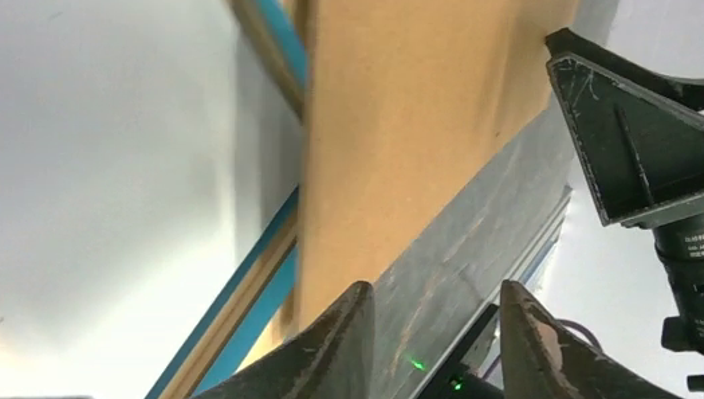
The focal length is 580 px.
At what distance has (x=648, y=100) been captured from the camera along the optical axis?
0.24 m

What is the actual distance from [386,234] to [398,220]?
1.1cm

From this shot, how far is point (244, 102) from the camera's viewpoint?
0.16 metres

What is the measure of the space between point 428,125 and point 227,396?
17.1 centimetres

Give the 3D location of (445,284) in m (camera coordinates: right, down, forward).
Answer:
(0.063, 0.056, 0.379)

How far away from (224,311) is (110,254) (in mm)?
44

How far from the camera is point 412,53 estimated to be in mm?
197

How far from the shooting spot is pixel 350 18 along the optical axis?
6.20 inches

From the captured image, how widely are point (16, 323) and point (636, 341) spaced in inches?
28.45

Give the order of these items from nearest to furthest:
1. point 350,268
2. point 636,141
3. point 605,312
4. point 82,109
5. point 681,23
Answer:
point 82,109 < point 350,268 < point 636,141 < point 681,23 < point 605,312

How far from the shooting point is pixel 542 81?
36.6cm

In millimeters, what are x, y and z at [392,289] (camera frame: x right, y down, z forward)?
(22, 47, 303)

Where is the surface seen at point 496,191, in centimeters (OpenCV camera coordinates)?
(10.2, -0.6, 39.8)

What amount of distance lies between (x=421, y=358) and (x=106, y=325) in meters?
0.28

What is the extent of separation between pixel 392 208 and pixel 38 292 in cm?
13.3

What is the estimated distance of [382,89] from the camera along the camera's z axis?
7.47 inches

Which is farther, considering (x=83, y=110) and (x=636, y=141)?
(x=636, y=141)

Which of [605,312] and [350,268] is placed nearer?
[350,268]

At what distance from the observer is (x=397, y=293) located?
1.027 ft

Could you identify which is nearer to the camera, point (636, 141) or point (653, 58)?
point (636, 141)

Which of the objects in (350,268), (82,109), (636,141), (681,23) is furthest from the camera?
(681,23)

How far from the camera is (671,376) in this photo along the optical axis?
2.234 feet

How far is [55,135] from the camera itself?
124mm
